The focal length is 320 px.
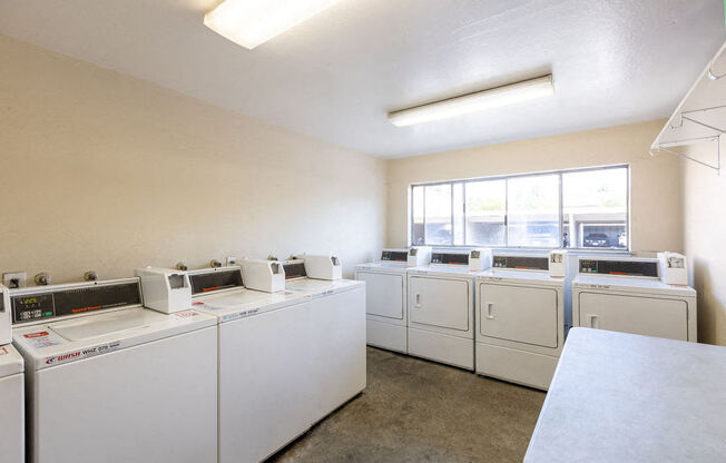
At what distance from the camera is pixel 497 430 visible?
2.30 meters

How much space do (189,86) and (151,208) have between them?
0.95 metres

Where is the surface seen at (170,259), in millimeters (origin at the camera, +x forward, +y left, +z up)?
(2383, 1448, -214)

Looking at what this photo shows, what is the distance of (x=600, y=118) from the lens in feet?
9.86

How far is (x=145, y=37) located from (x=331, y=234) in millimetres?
2461

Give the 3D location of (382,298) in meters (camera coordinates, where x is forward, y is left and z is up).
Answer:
(3.81, -0.23, -0.81)

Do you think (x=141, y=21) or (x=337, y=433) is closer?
(x=141, y=21)

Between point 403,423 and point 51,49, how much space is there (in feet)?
11.0

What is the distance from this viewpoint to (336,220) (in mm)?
3873

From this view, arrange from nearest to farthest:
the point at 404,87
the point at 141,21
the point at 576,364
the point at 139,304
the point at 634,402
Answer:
the point at 634,402 → the point at 576,364 → the point at 141,21 → the point at 139,304 → the point at 404,87

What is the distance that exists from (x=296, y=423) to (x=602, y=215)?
3.67 metres

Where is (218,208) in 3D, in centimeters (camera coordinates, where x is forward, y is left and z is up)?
(269, 123, 19)

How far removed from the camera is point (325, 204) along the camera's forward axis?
3719 mm

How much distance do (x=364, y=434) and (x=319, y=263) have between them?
1451 millimetres

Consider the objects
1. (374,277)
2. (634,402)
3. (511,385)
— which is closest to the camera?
(634,402)

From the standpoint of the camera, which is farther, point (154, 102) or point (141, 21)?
point (154, 102)

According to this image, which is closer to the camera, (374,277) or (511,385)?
(511,385)

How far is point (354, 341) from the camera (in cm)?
268

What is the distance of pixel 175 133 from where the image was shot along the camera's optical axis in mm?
2418

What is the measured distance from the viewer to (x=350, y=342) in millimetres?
2637

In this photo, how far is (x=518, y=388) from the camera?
9.54 feet

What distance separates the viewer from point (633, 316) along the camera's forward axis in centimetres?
246

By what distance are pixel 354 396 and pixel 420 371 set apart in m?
0.86
